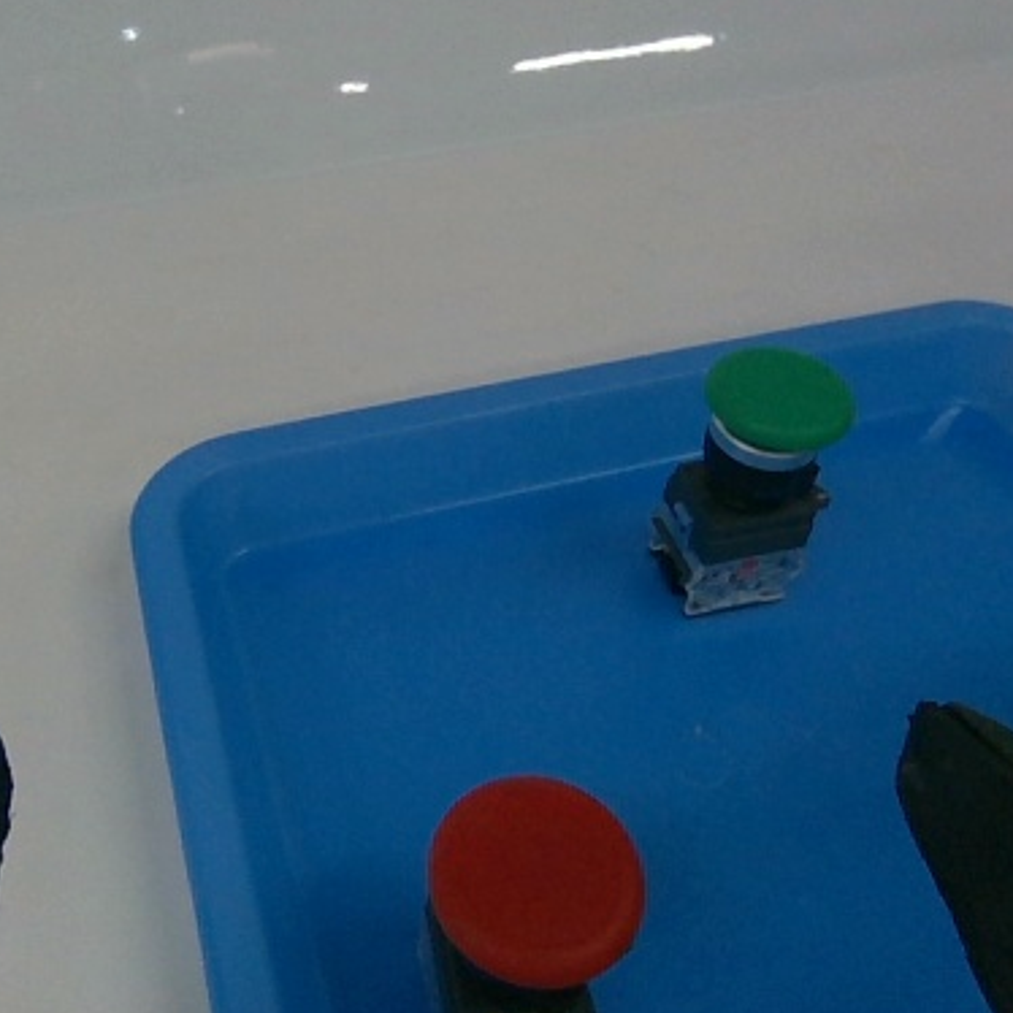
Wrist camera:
### Can the hand, opened 2 centimeters, get around the red button at (537, 868)?
a) Yes b) No
b)

### Teleop here, how wide is the green button at (776, 399) so I can set the jaws?
a) 3.7 centimeters b) 0.9 centimeters c) 1.8 centimeters d) 7.5 centimeters
a)

### Give me the range from the camera to the green button at (776, 399).
a) 19.2 centimeters b) 40.6 centimeters c) 13.2 centimeters d) 28.0 centimeters
d)

### how far away is the red button at (537, 868) from the camera in this shot
a) 19.2 centimeters b) 10.2 centimeters
a)

